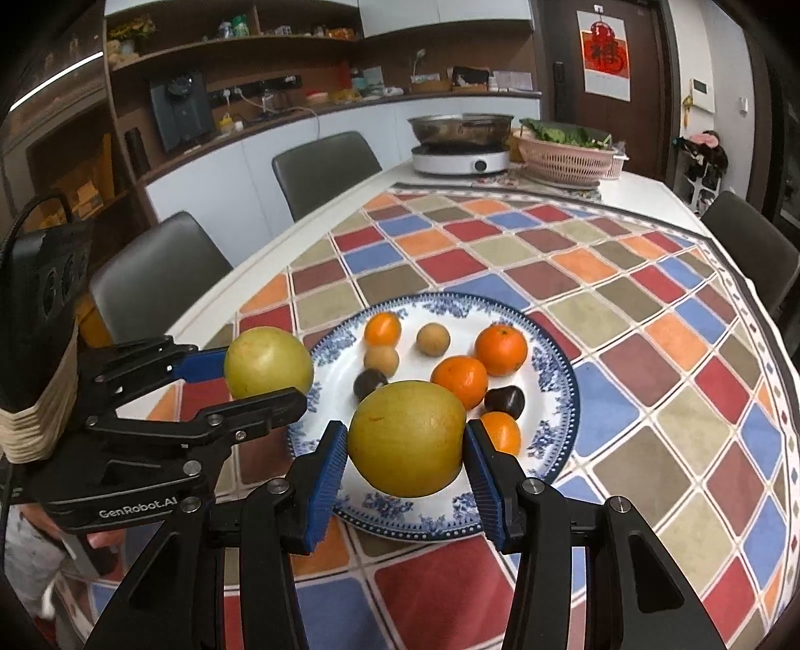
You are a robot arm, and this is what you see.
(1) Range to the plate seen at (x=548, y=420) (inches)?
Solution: ~7.3 in
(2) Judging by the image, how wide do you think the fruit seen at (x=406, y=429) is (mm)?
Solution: ~42 mm
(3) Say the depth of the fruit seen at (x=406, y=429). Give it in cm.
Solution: ~10.2 cm
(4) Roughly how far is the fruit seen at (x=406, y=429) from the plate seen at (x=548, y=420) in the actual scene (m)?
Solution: ~0.130 m
